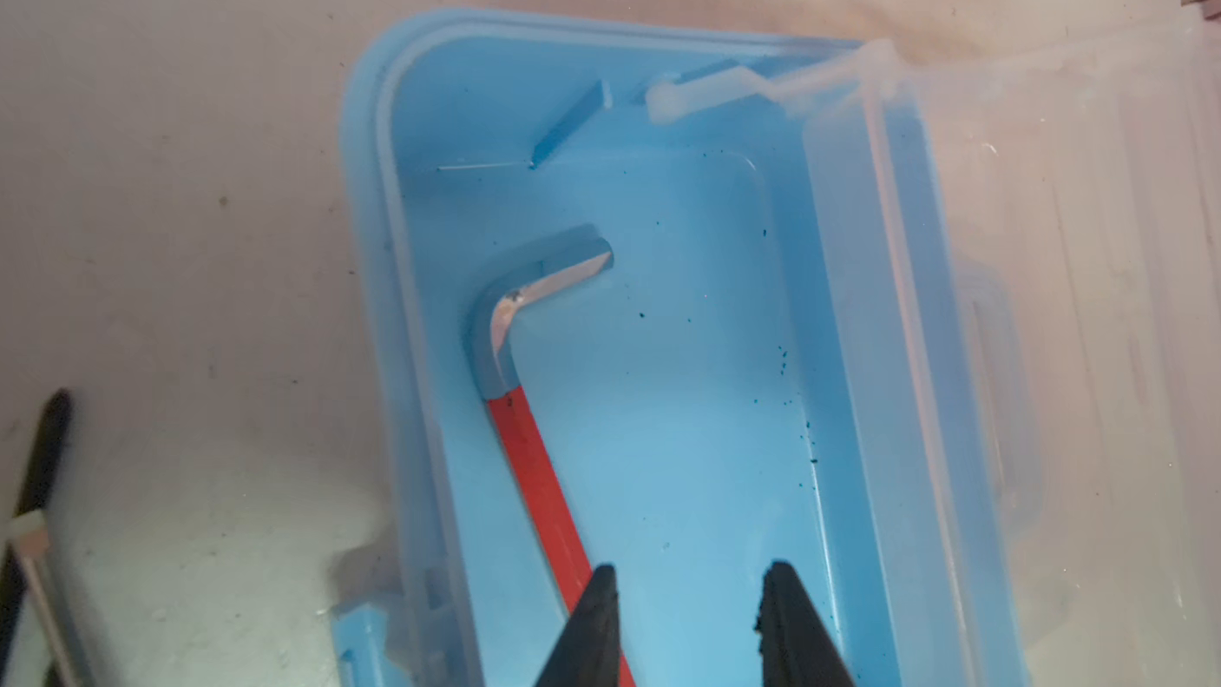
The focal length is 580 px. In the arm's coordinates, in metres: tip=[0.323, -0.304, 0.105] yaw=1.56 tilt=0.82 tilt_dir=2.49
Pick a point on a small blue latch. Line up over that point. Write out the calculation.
Small blue latch: pixel (360, 672)
Going straight down, the gripper lands at: (679, 609)
Gap right in the picture ≈ -0.037 m
Gap up in the picture ≈ -0.030 m
Picture right, in the arm's axes = (cos(yaw), sin(yaw)) = (cos(1.56), sin(1.56)) = (0.011, 1.000)
Picture up, in the arm's axes = (-sin(yaw), cos(yaw)) = (-1.000, 0.011)
Move = gap right · picture right + gap up · picture up = -0.037 · (0.011, 1.000) + (-0.030) · (-1.000, 0.011) = (0.030, -0.037) m
Target = tip + move = (0.323, -0.304) + (0.030, -0.037) = (0.353, -0.341) m
Distance to move = √(0.030² + (-0.037)²) = 0.048 m
Lined up before moving (within 0.02 m)? 0.048 ≥ 0.02, so no
